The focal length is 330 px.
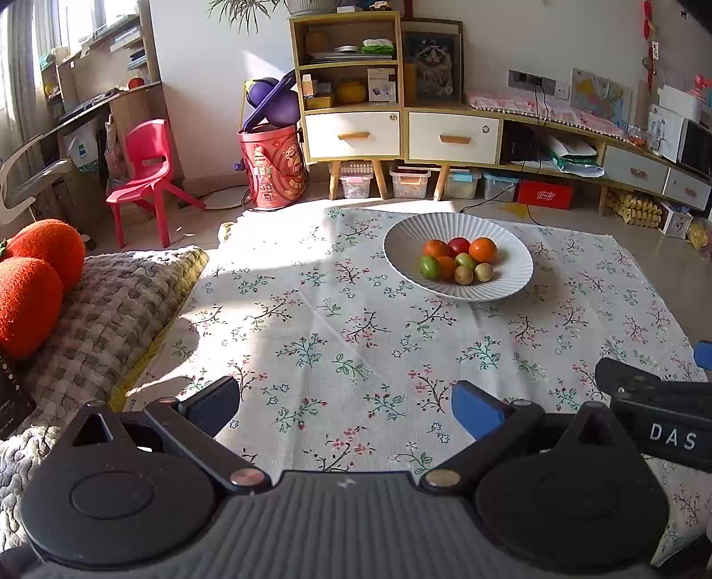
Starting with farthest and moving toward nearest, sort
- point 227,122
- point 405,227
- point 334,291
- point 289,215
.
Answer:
1. point 227,122
2. point 289,215
3. point 405,227
4. point 334,291

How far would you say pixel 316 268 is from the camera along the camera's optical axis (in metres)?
0.481

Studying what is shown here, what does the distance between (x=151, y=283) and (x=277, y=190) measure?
3.391ft

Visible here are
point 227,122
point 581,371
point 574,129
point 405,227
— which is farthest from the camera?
point 227,122

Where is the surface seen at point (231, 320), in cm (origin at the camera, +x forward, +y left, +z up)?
(40.7, 14.6, -2.1)

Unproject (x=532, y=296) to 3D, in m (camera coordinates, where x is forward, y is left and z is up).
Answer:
(0.415, -0.264, 0.012)

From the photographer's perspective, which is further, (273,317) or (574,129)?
(574,129)

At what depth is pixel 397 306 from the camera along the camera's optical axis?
16.18 inches

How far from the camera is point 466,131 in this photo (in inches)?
43.24

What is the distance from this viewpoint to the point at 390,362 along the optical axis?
353mm

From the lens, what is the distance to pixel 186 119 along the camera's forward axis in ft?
4.561

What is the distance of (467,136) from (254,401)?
4.043 feet

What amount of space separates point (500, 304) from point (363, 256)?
21.5 cm

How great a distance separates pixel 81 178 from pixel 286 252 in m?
1.835

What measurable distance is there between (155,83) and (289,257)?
155.2cm

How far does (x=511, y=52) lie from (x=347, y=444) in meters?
1.642

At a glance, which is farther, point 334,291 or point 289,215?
point 289,215

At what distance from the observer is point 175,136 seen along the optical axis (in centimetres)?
145.1

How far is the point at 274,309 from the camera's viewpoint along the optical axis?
420 millimetres

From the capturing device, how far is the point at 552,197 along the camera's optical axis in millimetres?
1257

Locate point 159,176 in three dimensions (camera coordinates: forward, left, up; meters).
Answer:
(1.224, 0.825, 0.570)

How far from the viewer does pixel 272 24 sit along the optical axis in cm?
106.1

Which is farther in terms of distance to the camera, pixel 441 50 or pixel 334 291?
pixel 441 50
